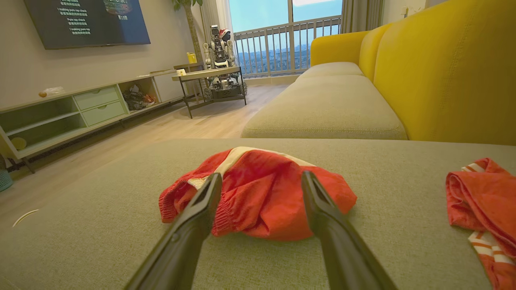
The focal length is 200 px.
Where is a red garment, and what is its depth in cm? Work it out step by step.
Position in the image: (260, 210)
Edges: (255, 236), (260, 149)
Size in the image = sqrt((260 - 255)^2 + (236 - 149)^2) = 87 px
Actual size: about 9.6 cm
Distance from the camera = focal length * actual size / size in the image = 200 * 9.6 / 87 = 22.1 cm
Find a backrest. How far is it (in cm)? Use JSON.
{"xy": [445, 73], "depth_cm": 46.4}
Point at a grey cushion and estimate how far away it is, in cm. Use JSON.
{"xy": [79, 246], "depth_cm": 28.2}
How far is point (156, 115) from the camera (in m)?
2.699
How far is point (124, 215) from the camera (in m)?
0.318
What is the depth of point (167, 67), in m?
3.065
